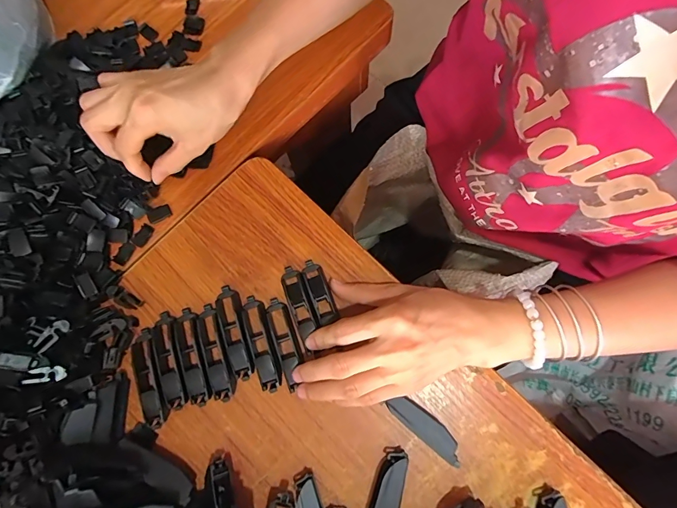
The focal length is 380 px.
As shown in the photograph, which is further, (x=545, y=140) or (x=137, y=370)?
(x=137, y=370)

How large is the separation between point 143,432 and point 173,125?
0.243 meters

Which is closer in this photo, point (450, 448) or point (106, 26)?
point (450, 448)

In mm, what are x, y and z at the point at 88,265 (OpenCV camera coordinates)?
(-214, 10, 322)

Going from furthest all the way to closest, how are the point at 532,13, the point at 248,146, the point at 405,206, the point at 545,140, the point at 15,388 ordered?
the point at 405,206
the point at 248,146
the point at 15,388
the point at 545,140
the point at 532,13

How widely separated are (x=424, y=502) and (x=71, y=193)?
1.246ft

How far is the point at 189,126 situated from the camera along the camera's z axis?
293 mm

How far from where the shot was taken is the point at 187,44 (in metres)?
0.378

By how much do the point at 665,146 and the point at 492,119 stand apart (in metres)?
0.147

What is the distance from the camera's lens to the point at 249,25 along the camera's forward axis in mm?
301

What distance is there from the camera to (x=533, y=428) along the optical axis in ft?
0.958

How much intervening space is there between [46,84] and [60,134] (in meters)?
0.065

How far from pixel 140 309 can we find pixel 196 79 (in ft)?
0.637

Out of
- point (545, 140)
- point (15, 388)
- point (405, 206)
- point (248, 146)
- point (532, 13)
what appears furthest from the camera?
point (405, 206)

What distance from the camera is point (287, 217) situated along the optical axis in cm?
33.6

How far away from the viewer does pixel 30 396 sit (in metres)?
0.277

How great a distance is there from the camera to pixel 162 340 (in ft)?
1.016

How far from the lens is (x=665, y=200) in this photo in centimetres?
19.7

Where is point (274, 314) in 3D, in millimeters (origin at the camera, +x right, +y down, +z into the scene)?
(-55, 51, 318)

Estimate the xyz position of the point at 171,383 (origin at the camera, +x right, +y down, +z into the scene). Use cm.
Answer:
(-13.2, 10.2, 29.6)

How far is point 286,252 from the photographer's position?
1.079 feet

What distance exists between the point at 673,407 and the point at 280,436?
60.1 centimetres

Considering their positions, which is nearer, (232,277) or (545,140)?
(545,140)
